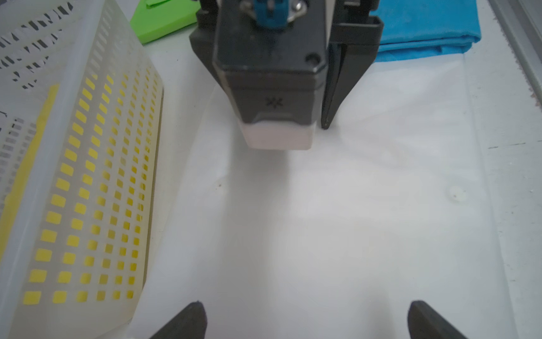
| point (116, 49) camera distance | 208 millimetres |
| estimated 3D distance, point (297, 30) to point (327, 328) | 164 millimetres |
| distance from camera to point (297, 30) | 70 millimetres |
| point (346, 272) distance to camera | 147 millimetres |
